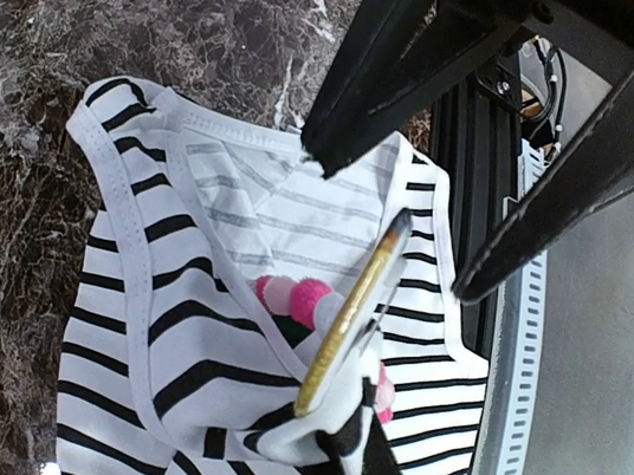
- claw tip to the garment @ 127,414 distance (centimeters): 11.1
